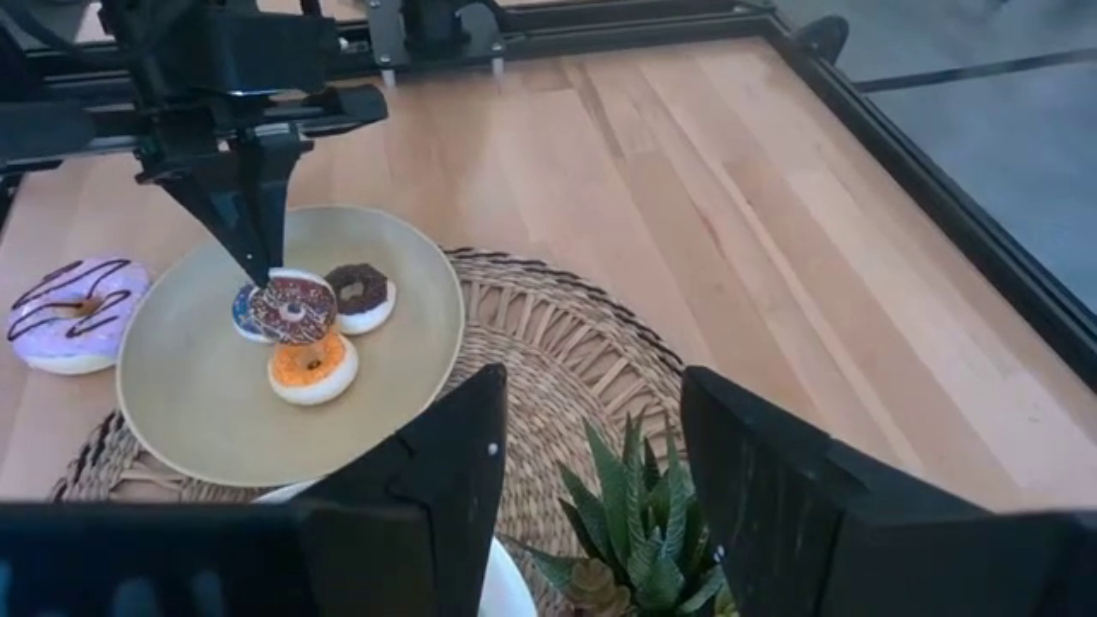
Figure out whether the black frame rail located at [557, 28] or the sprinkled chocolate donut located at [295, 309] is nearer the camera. sprinkled chocolate donut
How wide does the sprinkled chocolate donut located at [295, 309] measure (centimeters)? 5.1
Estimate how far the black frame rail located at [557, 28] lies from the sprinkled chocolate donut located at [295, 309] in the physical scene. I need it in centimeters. 43.0
